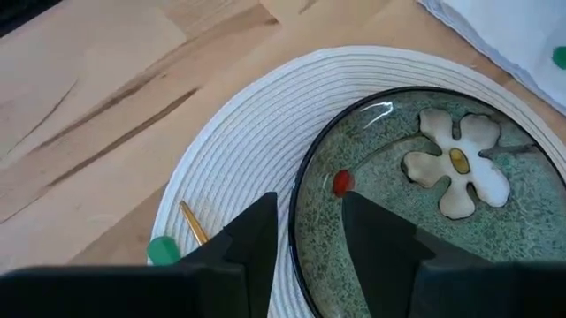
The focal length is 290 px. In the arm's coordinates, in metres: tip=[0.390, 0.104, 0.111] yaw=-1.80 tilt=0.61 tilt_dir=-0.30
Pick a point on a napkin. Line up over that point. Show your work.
Napkin: at (514, 29)
Going straight down, the gripper lands at: (288, 219)
Offset right in the picture: about 0.208 m
Offset up in the picture: about 0.172 m
Picture right, in the arm's axes = (cos(yaw), sin(yaw)) = (cos(-1.80), sin(-1.80)) = (-0.227, -0.974)
Picture up, in the arm's axes = (-sin(yaw), cos(yaw)) = (0.974, -0.227)
Move = offset right * picture right + offset up * picture up = 0.208 * (-0.227, -0.974) + 0.172 * (0.974, -0.227) = (0.120, -0.242) m
New position = tip + move = (0.390, 0.104) + (0.120, -0.242) = (0.510, -0.138) m
Length of the move = sqrt(0.120^2 + (-0.242)^2) = 0.270 m
Lined up before moving (within 0.02 m)? 0.270 >= 0.02, so no
